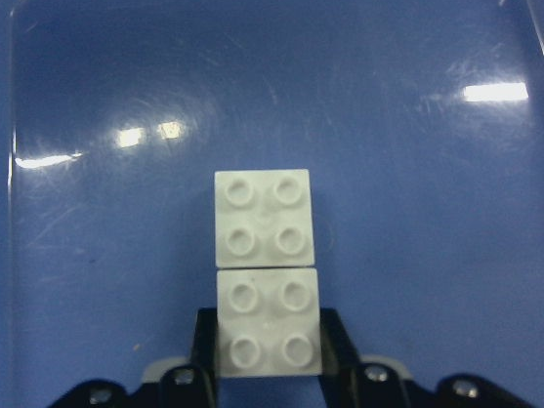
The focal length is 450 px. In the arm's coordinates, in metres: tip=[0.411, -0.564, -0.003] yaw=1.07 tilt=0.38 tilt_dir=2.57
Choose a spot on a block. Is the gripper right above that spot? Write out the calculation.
Block: pixel (263, 207)
Spot straight below the gripper: (268, 340)
Gap right in the image ≈ -0.002 m
Gap up in the image ≈ 0.042 m
Image right, in the arm's axes = (cos(yaw), sin(yaw)) = (cos(1.07), sin(1.07)) = (0.480, 0.877)
Image up, in the arm's axes = (-sin(yaw), cos(yaw)) = (-0.877, 0.480)
Move = gap right × image right + gap up × image up = -0.002 × (0.480, 0.877) + 0.042 × (-0.877, 0.480) = (-0.038, 0.018) m
Target = tip + move = (0.411, -0.564) + (-0.038, 0.018) = (0.373, -0.546) m
Length of the move = √((-0.038)² + 0.018²) = 0.042 m
Lined up (within 0.02 m)? 0.042 ≥ 0.02, so no
